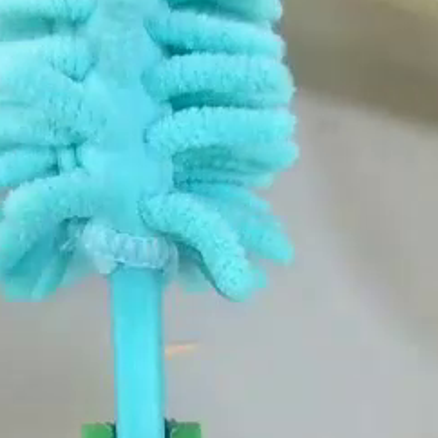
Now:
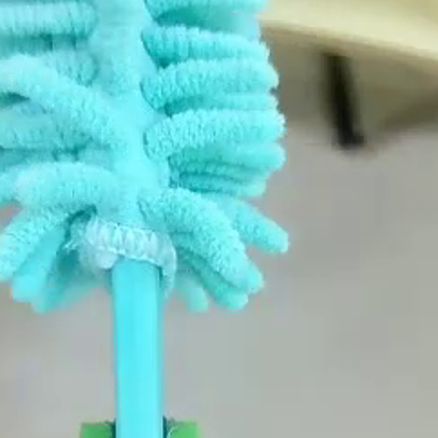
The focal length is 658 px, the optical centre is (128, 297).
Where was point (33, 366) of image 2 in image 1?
[307, 395]
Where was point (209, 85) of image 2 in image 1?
moved
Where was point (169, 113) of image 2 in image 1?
moved
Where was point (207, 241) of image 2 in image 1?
moved
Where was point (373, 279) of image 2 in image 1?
out of view
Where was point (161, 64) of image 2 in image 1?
moved
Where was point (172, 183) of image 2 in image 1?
moved
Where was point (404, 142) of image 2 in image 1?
out of view
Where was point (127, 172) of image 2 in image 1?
moved
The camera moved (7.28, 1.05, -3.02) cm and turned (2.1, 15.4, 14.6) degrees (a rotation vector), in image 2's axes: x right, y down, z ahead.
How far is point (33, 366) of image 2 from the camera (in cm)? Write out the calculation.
In image 1: (307, 395)
Lens distortion: too large to triangulate
Depth ≈ 39.6 cm
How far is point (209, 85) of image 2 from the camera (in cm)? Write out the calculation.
In image 1: it moved, so can't triangulate
Depth ≈ 12.3 cm
